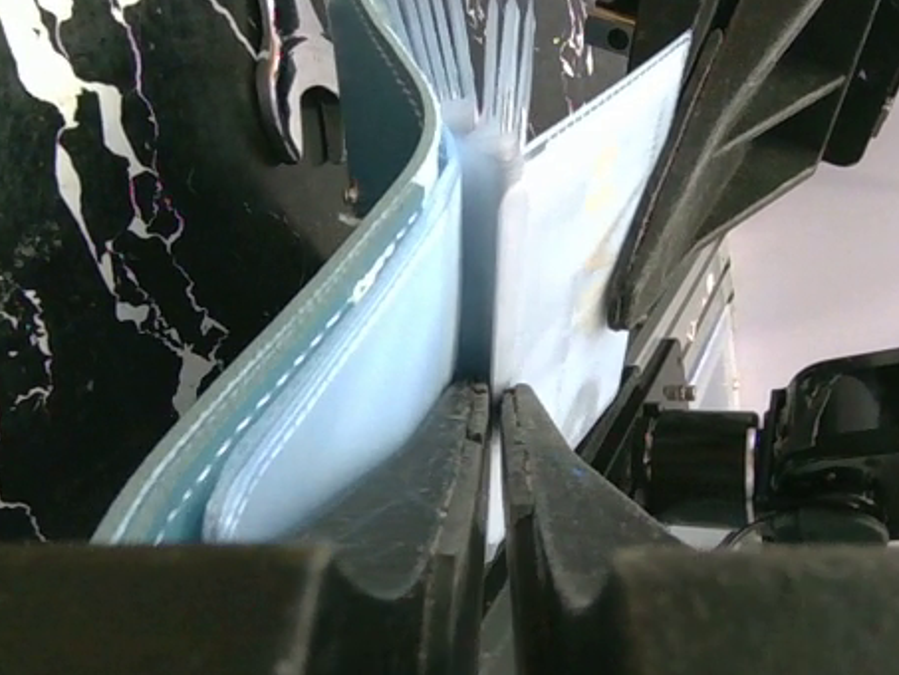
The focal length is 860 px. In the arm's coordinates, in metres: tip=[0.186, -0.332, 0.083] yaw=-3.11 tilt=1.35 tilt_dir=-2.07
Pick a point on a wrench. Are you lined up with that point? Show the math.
Wrench: at (296, 52)
Going straight down, the gripper lands at: (180, 399)
Gap right in the image ≈ 0.029 m
Gap up in the image ≈ 0.085 m
Image right, in the arm's axes = (cos(yaw), sin(yaw)) = (cos(-3.11), sin(-3.11)) = (-1.000, -0.032)
Image up, in the arm's axes = (-sin(yaw), cos(yaw)) = (0.032, -1.000)
Move = gap right · image right + gap up · image up = 0.029 · (-1.000, -0.032) + 0.085 · (0.032, -1.000) = (-0.026, -0.086) m
New position = tip + move = (0.186, -0.332) + (-0.026, -0.086) = (0.160, -0.418) m
Distance to move = √((-0.026)² + (-0.086)²) = 0.090 m
Lined up (within 0.02 m)? 0.090 ≥ 0.02, so no
